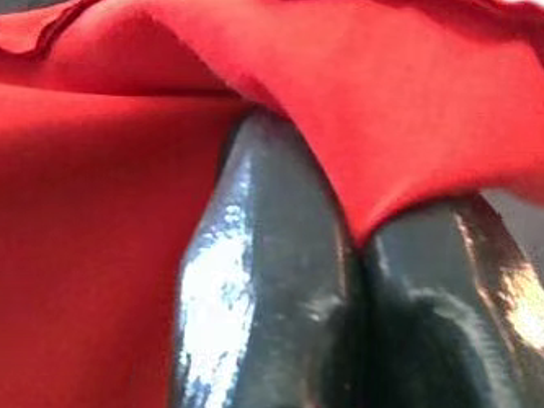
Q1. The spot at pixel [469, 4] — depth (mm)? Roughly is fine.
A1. 74 mm

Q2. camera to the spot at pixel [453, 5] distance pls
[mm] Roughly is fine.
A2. 74 mm

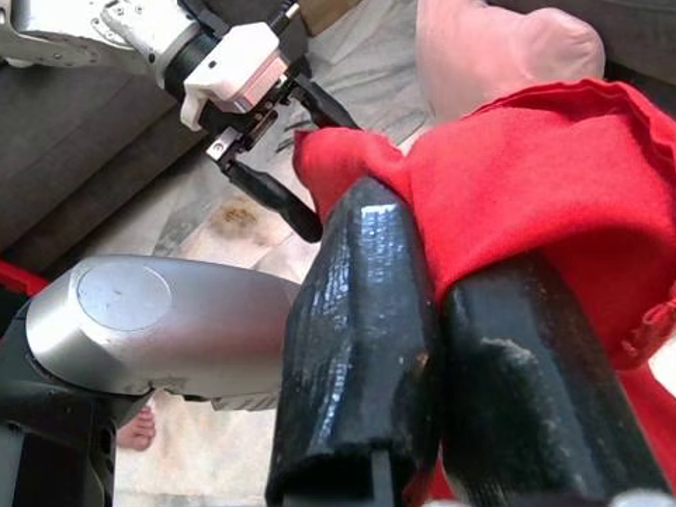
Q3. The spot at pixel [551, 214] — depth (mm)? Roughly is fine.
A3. 63 mm

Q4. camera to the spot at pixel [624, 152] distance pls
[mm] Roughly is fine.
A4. 70 mm

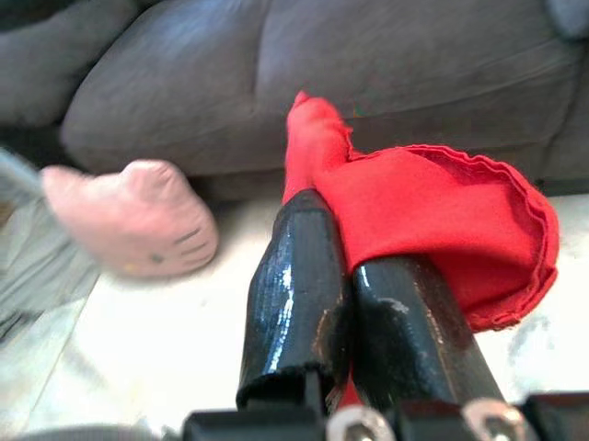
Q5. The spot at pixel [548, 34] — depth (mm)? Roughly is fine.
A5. 474 mm

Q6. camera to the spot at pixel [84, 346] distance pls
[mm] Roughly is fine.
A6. 916 mm

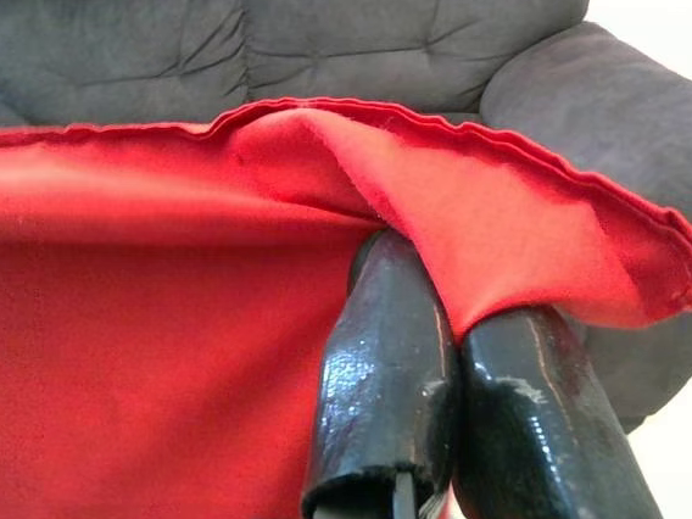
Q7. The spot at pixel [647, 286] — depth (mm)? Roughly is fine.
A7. 74 mm

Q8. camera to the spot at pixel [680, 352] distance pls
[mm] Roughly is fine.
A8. 640 mm

